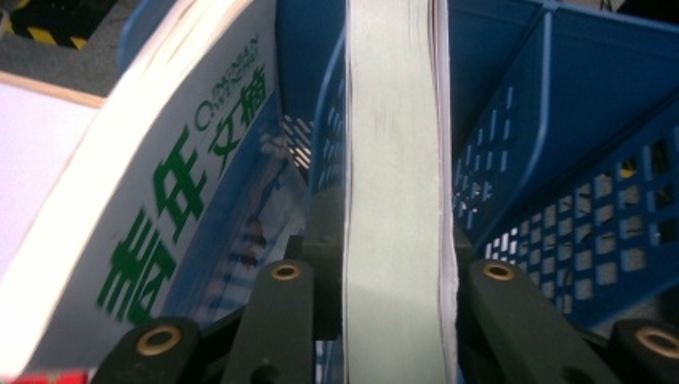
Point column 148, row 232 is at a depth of fifteen centimetres.
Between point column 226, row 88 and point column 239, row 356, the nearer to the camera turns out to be point column 239, row 356.
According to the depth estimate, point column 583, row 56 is seventeen centimetres from the camera.
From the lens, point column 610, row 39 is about sixteen centimetres away.
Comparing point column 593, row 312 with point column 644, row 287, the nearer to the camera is point column 644, row 287.
